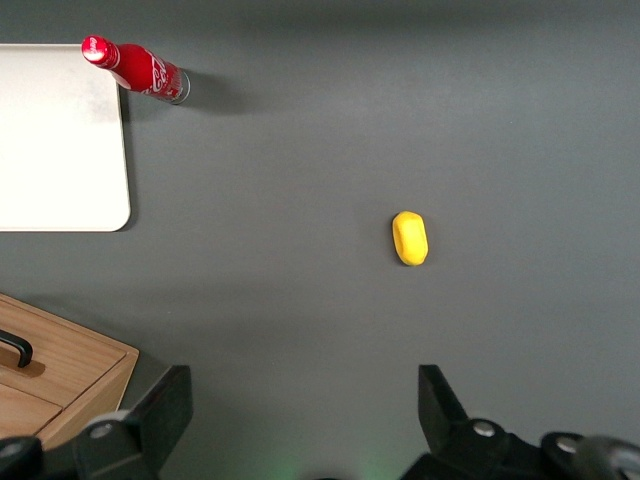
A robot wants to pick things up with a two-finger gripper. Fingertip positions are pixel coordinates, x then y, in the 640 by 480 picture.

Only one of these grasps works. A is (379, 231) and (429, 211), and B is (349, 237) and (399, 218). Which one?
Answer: A

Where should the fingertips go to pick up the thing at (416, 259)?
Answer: [[387, 240], [429, 233]]

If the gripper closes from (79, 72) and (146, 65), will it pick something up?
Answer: Yes

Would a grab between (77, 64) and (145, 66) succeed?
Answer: Yes

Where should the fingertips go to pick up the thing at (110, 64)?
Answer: [[110, 84], [127, 39]]

